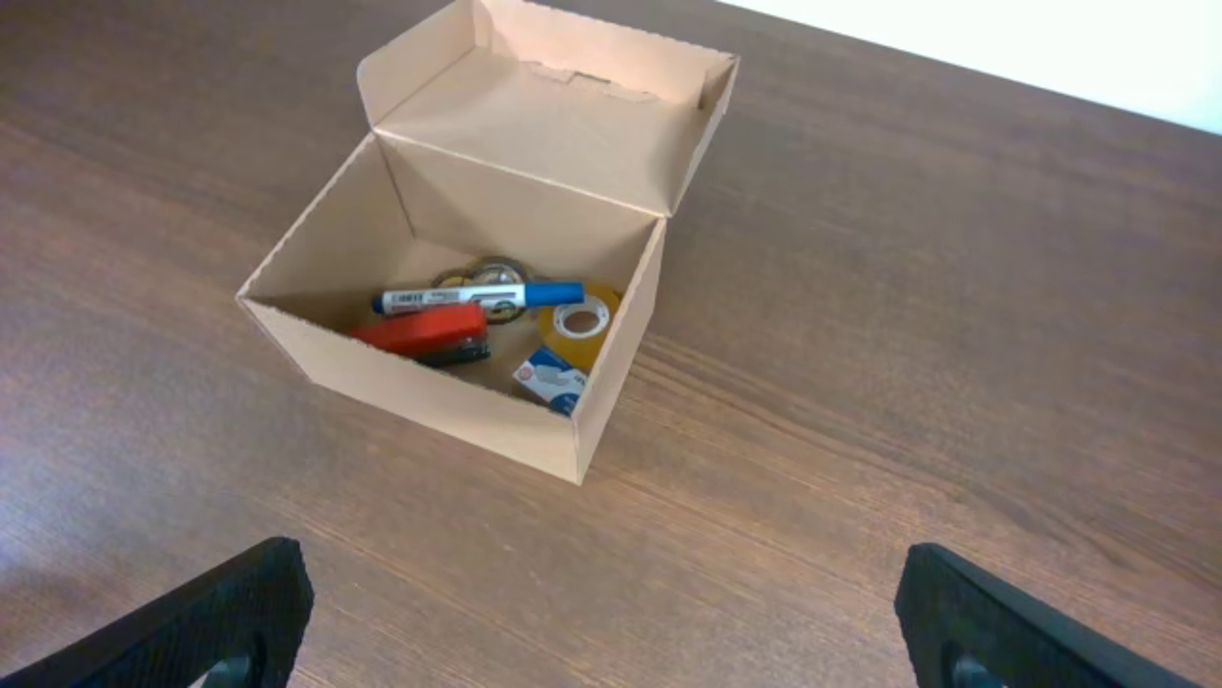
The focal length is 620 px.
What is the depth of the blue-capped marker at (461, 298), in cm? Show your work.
Real size ≈ 13.8 cm
Edge pixels: (373, 302), (582, 294)
Size in the image = √((582 − 373)² + (302 − 294)²) = 209 px
Depth = focal length × real size ÷ size in the image = 620 × 13.8 ÷ 209 = 40.9 cm
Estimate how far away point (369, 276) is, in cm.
42.1
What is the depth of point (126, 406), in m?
0.396
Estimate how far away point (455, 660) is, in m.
0.328
